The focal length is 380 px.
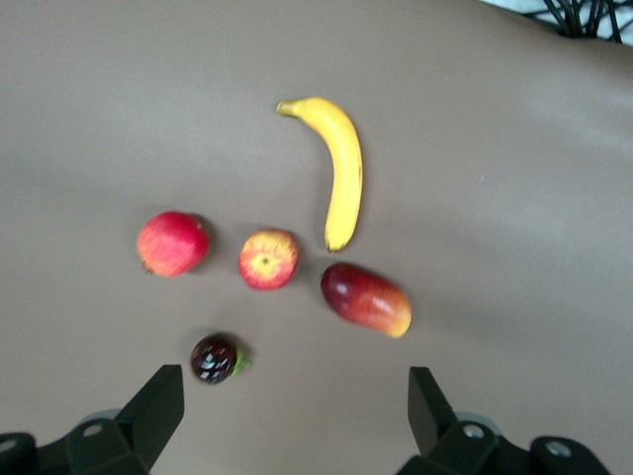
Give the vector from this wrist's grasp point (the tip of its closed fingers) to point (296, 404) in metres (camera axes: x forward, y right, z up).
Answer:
(0.365, -0.022, -0.163)

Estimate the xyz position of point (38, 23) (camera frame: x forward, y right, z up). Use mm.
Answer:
(467, -345, 268)

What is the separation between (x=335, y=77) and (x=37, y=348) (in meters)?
0.549

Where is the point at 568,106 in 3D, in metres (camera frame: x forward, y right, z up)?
(0.453, 0.296, 0.161)

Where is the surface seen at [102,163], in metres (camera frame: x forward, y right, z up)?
(0.490, -0.280, 0.101)

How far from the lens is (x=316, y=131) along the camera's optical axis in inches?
18.44

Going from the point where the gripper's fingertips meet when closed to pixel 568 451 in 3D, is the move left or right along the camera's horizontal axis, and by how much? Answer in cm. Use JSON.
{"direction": "right", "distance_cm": 7.1}

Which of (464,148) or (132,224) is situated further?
(132,224)

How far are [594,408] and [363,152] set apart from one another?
459 millimetres

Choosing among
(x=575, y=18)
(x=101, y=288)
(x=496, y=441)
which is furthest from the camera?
(x=101, y=288)

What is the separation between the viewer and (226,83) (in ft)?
1.536

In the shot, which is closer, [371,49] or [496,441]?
[496,441]

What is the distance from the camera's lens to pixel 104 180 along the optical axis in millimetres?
494

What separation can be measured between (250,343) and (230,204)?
18.9 cm

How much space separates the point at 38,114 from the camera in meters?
0.484

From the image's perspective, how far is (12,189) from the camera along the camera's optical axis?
50.1 cm

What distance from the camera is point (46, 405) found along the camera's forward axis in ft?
1.796

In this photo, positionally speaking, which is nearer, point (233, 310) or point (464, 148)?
point (464, 148)

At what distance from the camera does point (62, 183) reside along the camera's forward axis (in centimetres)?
49.7

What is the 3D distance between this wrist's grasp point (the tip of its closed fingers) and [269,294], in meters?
0.348

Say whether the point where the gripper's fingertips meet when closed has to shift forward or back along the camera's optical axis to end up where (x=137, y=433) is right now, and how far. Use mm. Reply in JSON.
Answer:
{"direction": "back", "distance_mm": 49}

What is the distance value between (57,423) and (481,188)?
67.1cm

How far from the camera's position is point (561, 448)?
9.4cm

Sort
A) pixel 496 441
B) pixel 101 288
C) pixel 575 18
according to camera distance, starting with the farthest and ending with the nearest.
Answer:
pixel 101 288, pixel 575 18, pixel 496 441

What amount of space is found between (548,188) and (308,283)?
322 mm

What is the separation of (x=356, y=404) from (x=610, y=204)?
41.3cm

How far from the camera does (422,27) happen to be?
448 millimetres
